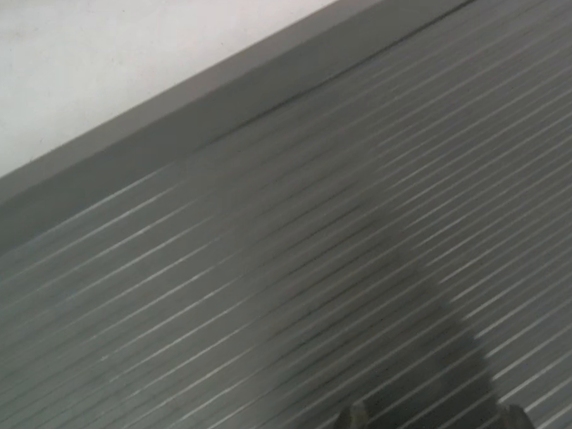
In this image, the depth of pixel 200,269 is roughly 11.5 centimetres.
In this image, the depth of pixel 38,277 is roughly 12.4 centimetres.
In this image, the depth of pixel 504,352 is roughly 9.4 centimetres.
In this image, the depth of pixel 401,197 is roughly 10.4 centimetres.
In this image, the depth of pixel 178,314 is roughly 11.5 centimetres.
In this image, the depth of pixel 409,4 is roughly 10.3 centimetres.
